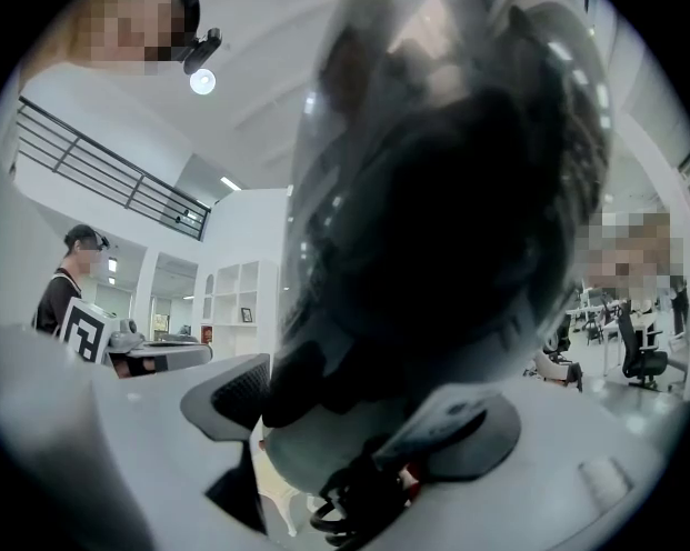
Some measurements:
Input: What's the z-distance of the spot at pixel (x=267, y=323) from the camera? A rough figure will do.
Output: 5 ft
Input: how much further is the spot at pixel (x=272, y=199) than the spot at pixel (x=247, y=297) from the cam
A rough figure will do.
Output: 2 ft
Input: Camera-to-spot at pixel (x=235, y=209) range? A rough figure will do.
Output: 8 ft
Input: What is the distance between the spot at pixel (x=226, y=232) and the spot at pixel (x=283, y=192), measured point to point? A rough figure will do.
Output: 4 ft
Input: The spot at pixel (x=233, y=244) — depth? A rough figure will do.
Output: 7 ft
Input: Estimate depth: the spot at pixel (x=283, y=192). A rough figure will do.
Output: 7 ft
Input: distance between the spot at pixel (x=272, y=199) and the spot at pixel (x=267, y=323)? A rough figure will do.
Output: 6 ft
